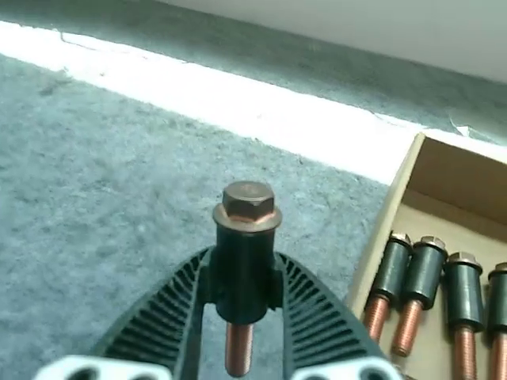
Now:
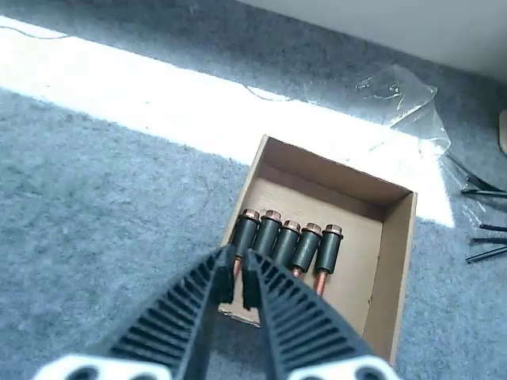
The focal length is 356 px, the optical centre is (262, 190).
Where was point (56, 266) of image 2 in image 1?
[118, 274]
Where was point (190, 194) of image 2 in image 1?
[306, 211]
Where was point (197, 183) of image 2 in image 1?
[316, 199]
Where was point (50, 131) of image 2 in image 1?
[149, 133]
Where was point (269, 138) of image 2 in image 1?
[426, 139]
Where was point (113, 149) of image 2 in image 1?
[215, 155]
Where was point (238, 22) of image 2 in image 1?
[360, 63]
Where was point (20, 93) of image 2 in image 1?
[130, 99]
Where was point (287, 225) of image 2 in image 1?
[459, 258]
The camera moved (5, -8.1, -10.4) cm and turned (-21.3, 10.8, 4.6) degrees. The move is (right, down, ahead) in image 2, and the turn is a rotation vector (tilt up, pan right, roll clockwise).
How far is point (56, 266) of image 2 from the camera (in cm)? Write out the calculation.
In image 1: (118, 274)
Lens distortion: small
Corrected for the turn = (118, 274) rotated by (21.3, -10.8, -4.6) degrees = (39, 156)
Shift in y = 156 − 266 = -110 px
Pixels from centre = 156 − 190 = -34 px
Depth = (focal length × move down − pixels from centre × move ahead) / shift = (356 × (-8.1) − (-34) × (-10.4)) / (-110) = (-2883.6 − 353.6) / (-110) = -3237.2 / (-110) = 29.4 cm
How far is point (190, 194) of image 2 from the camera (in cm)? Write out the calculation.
In image 1: (306, 211)
Lens distortion: small
Corrected for the turn = (306, 211) rotated by (21.3, -10.8, -4.6) degrees = (234, 74)
Shift in y = 74 − 194 = -120 px
Pixels from centre = 74 − 190 = -116 px
Depth = (focal length × move down − pixels from centre × move ahead) / shift = (356 × (-8.1) − (-116) × (-10.4)) / (-120) = (-2883.6 − 1206.4) / (-120) = -4090 / (-120) = 34.1 cm
